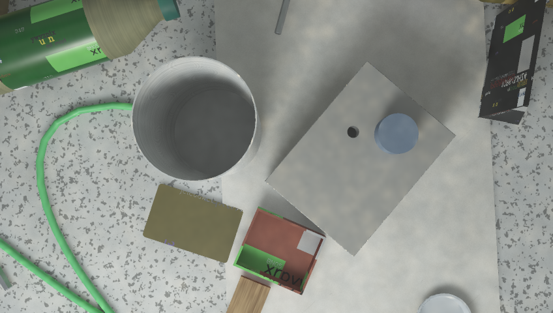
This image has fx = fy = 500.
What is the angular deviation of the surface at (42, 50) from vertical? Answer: about 58°
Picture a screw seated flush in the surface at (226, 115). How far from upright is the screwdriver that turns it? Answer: about 0°
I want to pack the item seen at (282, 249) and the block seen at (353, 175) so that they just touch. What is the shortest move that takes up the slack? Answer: about 4 millimetres
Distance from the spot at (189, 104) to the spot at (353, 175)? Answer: about 173 millimetres
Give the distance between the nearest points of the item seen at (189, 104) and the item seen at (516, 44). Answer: about 208 millimetres
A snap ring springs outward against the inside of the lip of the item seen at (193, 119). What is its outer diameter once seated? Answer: about 85 millimetres
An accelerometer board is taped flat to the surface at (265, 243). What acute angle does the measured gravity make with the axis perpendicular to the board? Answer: about 0°
